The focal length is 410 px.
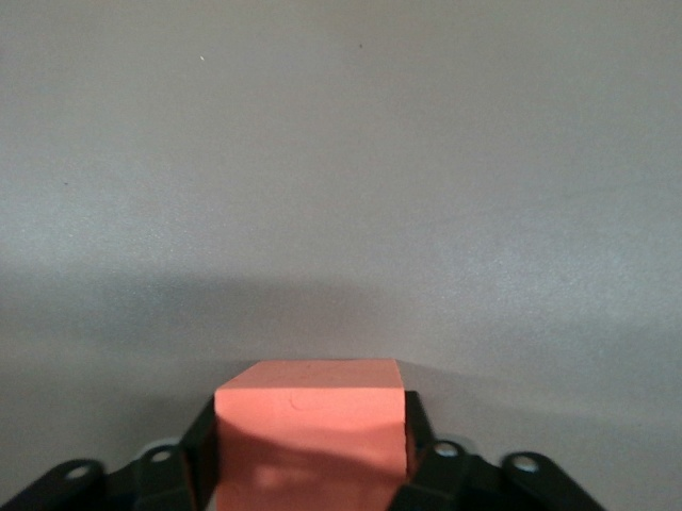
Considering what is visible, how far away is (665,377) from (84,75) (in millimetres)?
310

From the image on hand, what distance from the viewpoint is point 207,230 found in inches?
7.78

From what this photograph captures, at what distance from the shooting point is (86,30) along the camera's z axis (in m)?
0.21

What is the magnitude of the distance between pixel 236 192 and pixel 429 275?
10.0 cm

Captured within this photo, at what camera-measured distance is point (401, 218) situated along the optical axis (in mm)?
191

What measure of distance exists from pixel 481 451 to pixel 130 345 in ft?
0.56

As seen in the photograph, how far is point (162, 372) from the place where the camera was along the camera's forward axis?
19.4cm

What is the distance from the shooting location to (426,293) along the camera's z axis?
18.8 centimetres

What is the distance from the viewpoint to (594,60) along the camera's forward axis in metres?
0.19

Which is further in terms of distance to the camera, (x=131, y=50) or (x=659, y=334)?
(x=131, y=50)

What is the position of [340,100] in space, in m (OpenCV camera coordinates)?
(-0.002, -0.075, 0.197)

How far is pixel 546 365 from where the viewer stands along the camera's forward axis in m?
0.18

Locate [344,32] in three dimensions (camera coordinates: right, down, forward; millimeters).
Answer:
(0, -110, 200)

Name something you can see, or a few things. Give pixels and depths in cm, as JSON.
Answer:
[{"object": "orange block", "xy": [308, 426], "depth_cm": 13.3}]

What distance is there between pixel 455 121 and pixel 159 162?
14.4 centimetres

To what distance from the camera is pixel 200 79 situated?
20.3cm

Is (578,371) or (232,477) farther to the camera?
(578,371)
